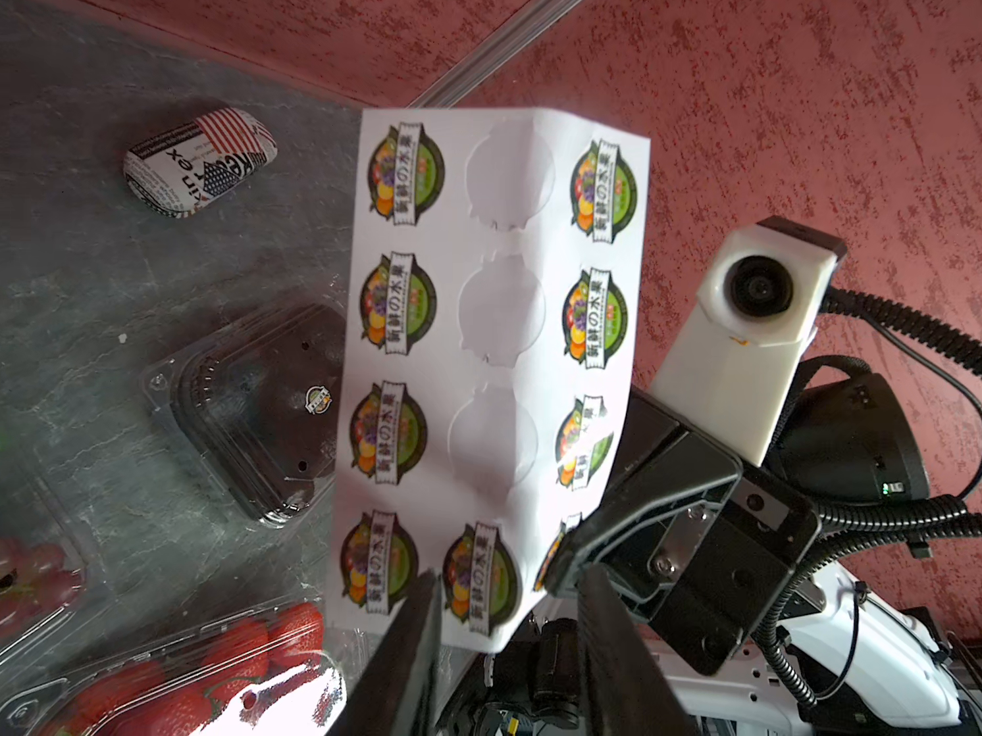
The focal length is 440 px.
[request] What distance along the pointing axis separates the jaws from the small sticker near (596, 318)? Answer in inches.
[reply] Still 1.2 inches.
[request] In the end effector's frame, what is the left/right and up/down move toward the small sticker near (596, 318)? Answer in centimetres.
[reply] Move 2.0 centimetres right and 4.6 centimetres up.
